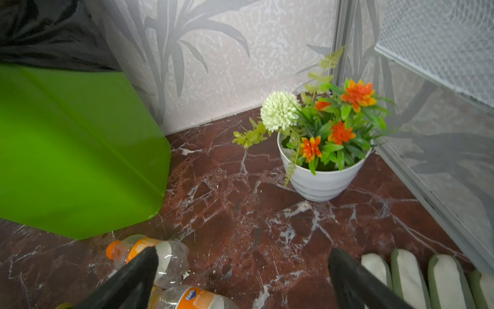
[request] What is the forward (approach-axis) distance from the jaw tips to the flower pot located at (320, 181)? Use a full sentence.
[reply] To be level with the flower pot located at (320, 181), the gripper must still advance 0.139 m.
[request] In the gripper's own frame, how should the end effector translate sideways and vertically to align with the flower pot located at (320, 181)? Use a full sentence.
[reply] The alignment correction needed for the flower pot located at (320, 181) in the tool frame is 0.115 m to the right and 0.052 m down.
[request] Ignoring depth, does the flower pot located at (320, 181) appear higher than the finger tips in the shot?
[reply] Yes.
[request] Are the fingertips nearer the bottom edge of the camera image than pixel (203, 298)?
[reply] No.
